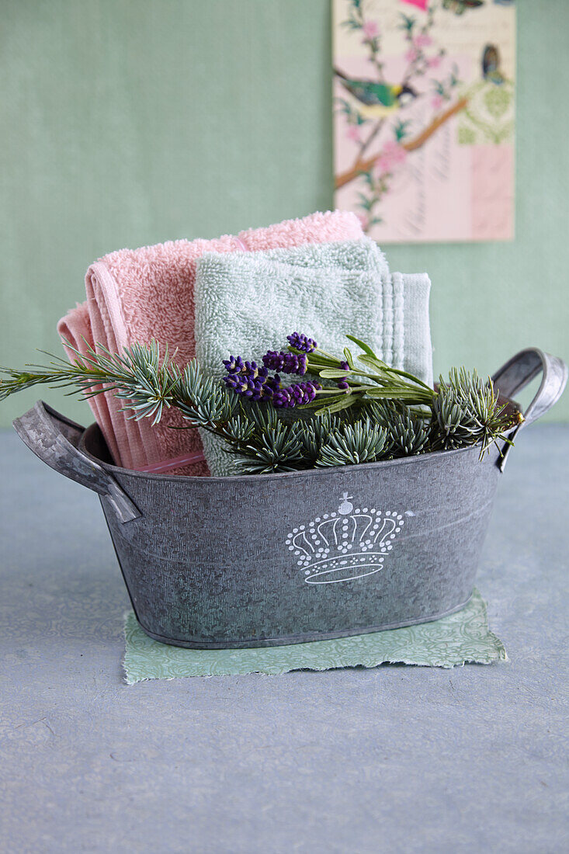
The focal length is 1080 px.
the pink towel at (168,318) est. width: 19.9 centimetres
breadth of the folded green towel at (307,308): 14.8 centimetres
